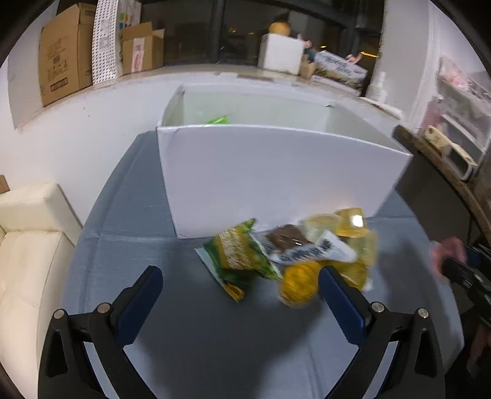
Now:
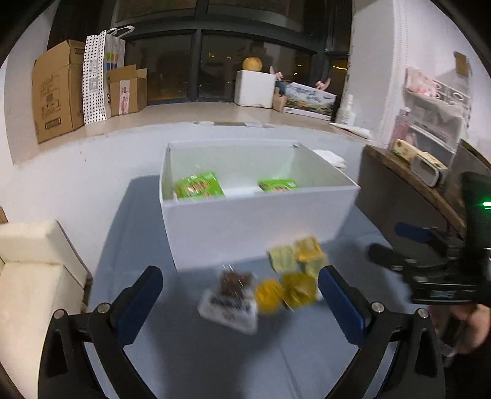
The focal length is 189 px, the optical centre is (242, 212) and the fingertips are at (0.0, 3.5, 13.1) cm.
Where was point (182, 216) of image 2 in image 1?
[185, 145]
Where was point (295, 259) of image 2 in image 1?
[335, 233]
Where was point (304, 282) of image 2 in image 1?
[350, 266]
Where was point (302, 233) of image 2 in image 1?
[342, 202]
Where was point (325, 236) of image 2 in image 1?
[367, 211]
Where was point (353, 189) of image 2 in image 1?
[404, 155]
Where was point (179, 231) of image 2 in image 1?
[180, 169]
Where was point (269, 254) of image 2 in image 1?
[301, 223]
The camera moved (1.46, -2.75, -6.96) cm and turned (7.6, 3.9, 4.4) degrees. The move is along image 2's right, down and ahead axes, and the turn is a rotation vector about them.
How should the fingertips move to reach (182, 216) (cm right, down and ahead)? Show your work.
Same point in image 1: (185, 145)
Lens distortion: small
Without the rotation = (185, 145) rotated by (-7.6, -3.9, -4.4) degrees = (169, 176)
Parallax in y = 176 - 216 = -40 px
Pixels from centre = 176 - 212 = -36 px
Depth = (focal length × move down - pixels from centre × move ahead) / parallax = (189 × (-2.75) - (-36) × (-6.96)) / (-40) = (-519.75 - 250.56) / (-40) = -770.31 / (-40) = 19.3 cm
Right of the camera ≈ -6.3 cm
Down from the camera ≈ 0.4 cm
From the fingertips = (right, down, depth) - fingertips = (-6.3, 0.4, 19.3) - (0.0, 3.5, 13.1) = (-6.3, -3.1, 6.2) cm
Between the fingers? no
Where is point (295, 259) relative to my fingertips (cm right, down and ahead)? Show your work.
Same point in image 1: (335, 233)
Lens distortion: too large to triangulate
Depth ≈ 26.4 cm
Right of the camera ≈ 7.7 cm
Down from the camera ≈ 7.0 cm
From the fingertips = (right, down, depth) - fingertips = (7.7, 7.0, 26.4) - (0.0, 3.5, 13.1) = (7.7, 3.5, 13.3) cm
Between the fingers? no
